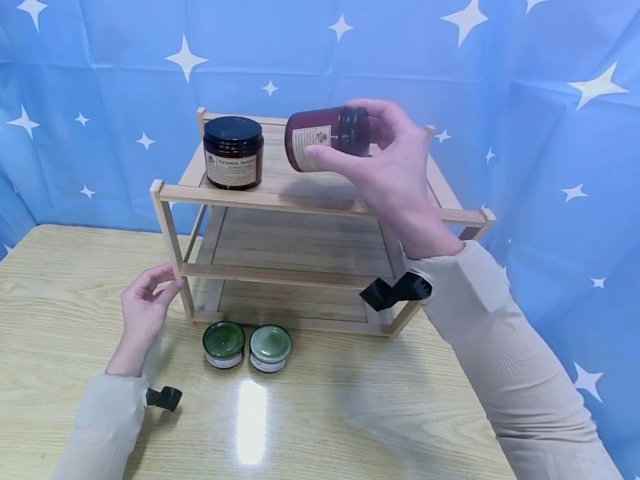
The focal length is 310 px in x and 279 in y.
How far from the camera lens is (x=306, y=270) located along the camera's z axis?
1.449 ft

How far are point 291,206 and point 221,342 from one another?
0.26 metres

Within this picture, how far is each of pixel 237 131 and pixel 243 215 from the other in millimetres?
223

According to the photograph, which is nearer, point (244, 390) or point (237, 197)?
point (237, 197)

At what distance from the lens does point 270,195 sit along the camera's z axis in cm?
32.4

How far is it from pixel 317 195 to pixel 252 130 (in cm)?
9.7

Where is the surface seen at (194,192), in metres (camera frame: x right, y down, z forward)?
(-0.129, -0.055, 0.308)

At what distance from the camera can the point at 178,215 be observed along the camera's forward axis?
607 millimetres

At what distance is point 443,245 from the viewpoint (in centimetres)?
26.3

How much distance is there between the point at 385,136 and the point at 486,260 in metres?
0.14

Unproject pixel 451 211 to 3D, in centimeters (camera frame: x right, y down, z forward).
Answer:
(13.4, -3.3, 35.1)

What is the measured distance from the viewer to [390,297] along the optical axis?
28.9cm

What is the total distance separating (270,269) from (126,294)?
0.19 meters

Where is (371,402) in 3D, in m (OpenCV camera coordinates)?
(0.072, 0.260, 0.469)

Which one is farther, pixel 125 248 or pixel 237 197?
pixel 125 248

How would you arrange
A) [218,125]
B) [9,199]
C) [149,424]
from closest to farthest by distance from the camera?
1. [218,125]
2. [149,424]
3. [9,199]

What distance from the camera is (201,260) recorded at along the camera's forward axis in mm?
418

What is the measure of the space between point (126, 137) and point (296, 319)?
45.6 centimetres

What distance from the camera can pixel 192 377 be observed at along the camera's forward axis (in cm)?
44.2

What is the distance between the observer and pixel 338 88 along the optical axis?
488 millimetres

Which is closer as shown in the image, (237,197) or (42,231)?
(237,197)

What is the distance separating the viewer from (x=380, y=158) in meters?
0.26

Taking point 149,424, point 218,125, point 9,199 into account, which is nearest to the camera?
point 218,125
